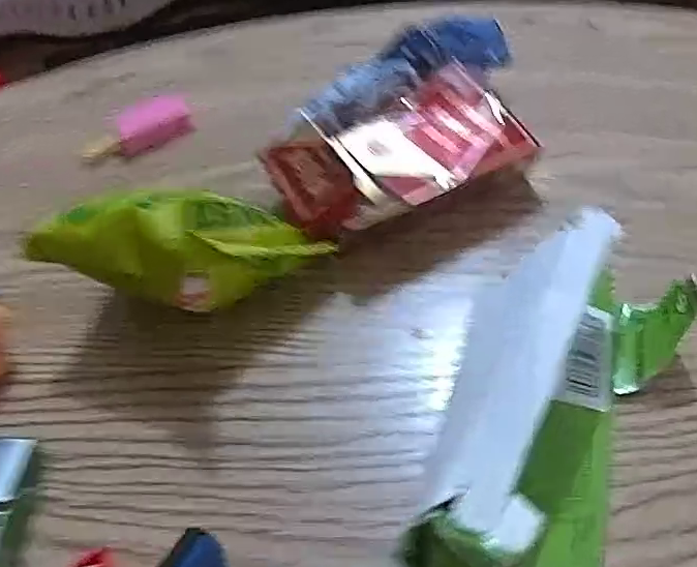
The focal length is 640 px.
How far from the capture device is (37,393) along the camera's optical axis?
0.721ft

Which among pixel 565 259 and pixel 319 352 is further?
pixel 319 352

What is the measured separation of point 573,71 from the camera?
0.315 m

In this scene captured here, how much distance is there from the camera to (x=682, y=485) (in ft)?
0.500

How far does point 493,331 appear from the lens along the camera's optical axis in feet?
0.561

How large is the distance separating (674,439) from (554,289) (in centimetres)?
5.9

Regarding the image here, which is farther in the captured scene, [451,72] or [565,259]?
[451,72]

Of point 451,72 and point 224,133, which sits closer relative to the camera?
point 451,72

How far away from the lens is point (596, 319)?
0.633 ft

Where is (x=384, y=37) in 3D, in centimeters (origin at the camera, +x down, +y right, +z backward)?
(-15.1, 1.7, -37.1)

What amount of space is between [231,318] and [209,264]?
3.8 cm

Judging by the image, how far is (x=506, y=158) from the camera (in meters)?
0.231

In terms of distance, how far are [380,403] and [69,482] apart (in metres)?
0.108

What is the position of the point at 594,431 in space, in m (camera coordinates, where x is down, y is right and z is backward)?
(0.041, 0.068, -0.165)

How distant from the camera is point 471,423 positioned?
14.4 centimetres

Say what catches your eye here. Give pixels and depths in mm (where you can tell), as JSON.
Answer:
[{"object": "lime snack bag", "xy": [168, 248], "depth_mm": 181}, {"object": "red foil packet", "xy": [403, 160], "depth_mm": 233}, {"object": "green-and-white wrapper", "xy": [540, 458]}]

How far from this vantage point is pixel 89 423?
0.205m

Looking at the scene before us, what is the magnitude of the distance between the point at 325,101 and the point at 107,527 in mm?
197
